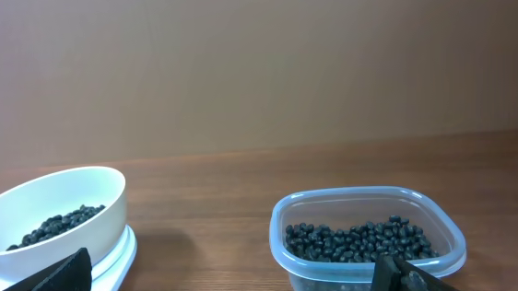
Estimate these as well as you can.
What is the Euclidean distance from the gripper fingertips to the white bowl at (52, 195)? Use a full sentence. The straight-line distance between the gripper tips and the white bowl is 38.9 cm.
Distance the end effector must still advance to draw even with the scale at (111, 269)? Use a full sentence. Counting only the direction the gripper points, the scale is ahead of the jaw tips by 17.9 cm.
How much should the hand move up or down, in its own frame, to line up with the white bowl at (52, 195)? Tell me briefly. You'd move 13.7 cm down.
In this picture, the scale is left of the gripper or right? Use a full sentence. To bring the tool in line with the scale, nudge it left.
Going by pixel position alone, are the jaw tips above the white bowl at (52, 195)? No.
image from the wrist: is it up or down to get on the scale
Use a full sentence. In my own camera frame, to point at the scale I have to go down.
